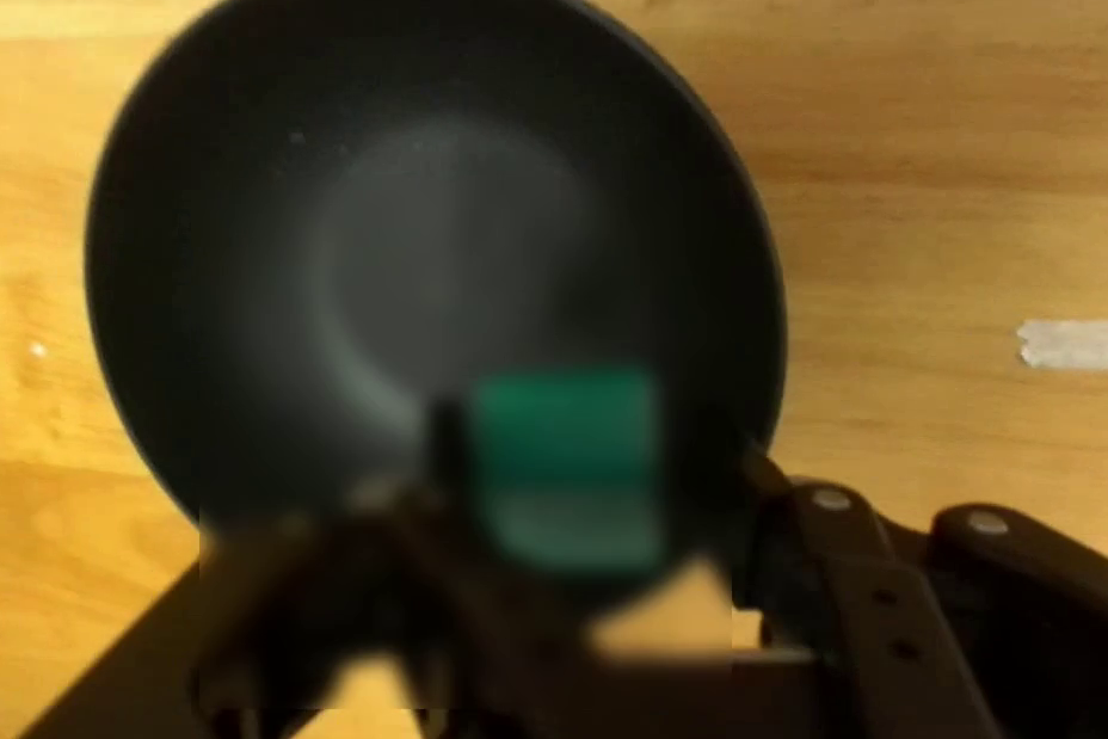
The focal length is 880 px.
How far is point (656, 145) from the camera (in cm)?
20.8
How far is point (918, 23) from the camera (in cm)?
20.7
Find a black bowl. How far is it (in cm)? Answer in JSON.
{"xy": [192, 259], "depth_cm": 25.0}
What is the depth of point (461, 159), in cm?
24.5
